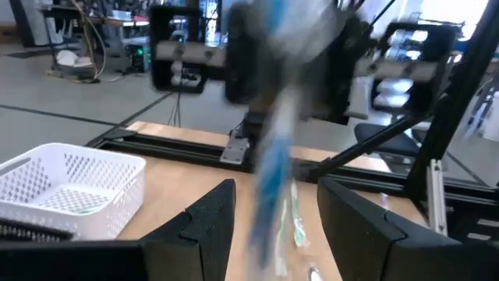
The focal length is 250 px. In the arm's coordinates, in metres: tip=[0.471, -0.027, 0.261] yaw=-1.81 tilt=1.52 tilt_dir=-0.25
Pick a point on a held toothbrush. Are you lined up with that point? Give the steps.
Held toothbrush: pixel (271, 172)
Spot straight below the gripper: (274, 187)
Gap right in the image ≈ -0.003 m
Gap up in the image ≈ -0.008 m, ignoring height (the point only appears above the landing spot because of the viewpoint)
Image right, in the arm's axes = (cos(yaw), sin(yaw)) = (cos(-1.81), sin(-1.81)) = (-0.237, -0.972)
Image up, in the arm's axes = (-sin(yaw), cos(yaw)) = (0.972, -0.237)
Move = gap right · image right + gap up · image up = -0.003 · (-0.237, -0.972) + (-0.008) · (0.972, -0.237) = (-0.007, 0.005) m
Goal = tip + move = (0.471, -0.027) + (-0.007, 0.005) = (0.464, -0.022) m
Distance to move = √((-0.007)² + 0.005²) = 0.009 m
Lined up (within 0.02 m)? 0.009 < 0.02, so yes
